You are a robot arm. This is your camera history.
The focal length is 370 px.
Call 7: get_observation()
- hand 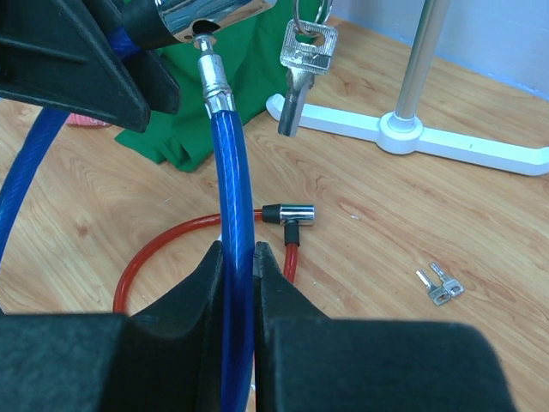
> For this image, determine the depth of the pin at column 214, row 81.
About 13.3 centimeters.
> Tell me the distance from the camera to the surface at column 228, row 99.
About 13.5 centimeters.
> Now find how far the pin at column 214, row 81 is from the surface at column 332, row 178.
About 35.8 centimeters.
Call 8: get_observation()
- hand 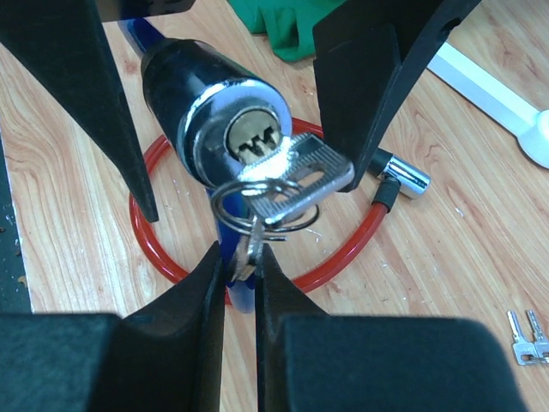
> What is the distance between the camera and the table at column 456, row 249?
About 32.6 centimeters.
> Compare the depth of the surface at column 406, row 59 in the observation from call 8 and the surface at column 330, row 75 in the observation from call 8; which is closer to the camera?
The surface at column 406, row 59 in the observation from call 8.
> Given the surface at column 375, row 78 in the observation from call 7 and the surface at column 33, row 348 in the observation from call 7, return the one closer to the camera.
The surface at column 33, row 348 in the observation from call 7.
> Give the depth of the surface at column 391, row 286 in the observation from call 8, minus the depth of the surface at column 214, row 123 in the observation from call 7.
16.5 centimeters.
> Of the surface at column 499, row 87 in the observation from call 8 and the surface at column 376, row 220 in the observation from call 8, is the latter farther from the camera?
No.
